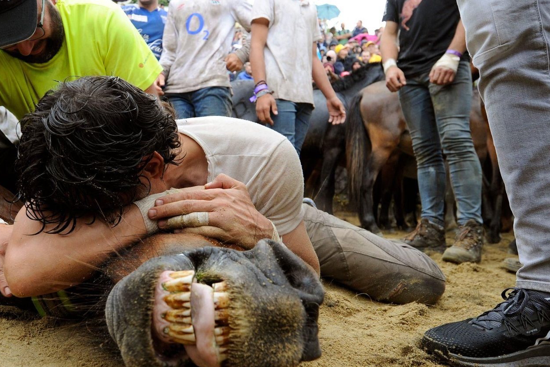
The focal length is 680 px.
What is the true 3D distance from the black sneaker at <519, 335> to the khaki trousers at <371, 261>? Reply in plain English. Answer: approx 2.1 feet
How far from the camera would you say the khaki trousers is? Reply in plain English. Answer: It's 5.9 feet away.
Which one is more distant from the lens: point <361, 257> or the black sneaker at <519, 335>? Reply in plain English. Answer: Point <361, 257>, I'd say.
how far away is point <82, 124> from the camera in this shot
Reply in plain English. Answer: Roughly 3.5 feet.
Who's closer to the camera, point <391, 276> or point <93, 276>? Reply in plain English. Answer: Point <93, 276> is in front.
